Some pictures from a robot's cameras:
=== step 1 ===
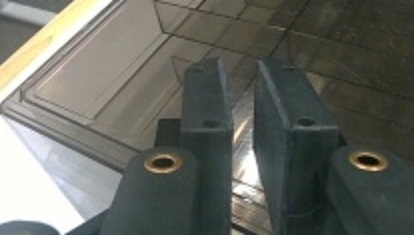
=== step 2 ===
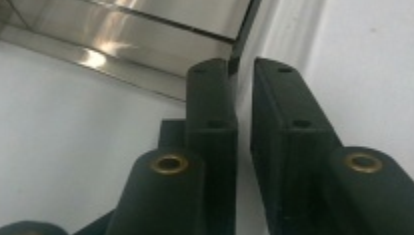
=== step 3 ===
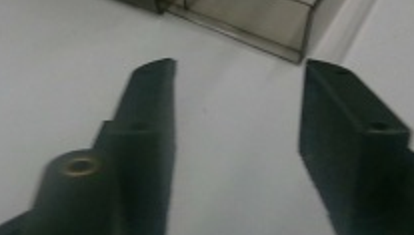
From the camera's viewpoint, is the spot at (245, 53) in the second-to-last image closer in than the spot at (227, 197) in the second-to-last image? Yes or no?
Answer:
No
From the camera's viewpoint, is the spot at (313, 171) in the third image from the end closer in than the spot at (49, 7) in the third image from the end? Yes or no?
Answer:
Yes
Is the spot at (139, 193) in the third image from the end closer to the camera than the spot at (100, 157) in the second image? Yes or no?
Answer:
Yes
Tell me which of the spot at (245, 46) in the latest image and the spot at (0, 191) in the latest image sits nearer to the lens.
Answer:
spot at (0, 191) in the latest image
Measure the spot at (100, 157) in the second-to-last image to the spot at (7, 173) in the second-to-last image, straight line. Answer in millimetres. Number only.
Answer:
26
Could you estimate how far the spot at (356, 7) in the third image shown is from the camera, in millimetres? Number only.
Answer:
219
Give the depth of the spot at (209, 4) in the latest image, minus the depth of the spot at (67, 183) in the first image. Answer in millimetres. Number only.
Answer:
47
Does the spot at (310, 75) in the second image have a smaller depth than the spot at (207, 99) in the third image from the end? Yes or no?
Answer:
No
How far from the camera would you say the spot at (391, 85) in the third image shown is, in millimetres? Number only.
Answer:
185
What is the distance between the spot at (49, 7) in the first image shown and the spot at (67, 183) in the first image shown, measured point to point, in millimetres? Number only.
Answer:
1686
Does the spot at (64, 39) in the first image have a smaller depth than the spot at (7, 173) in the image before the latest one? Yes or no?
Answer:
No
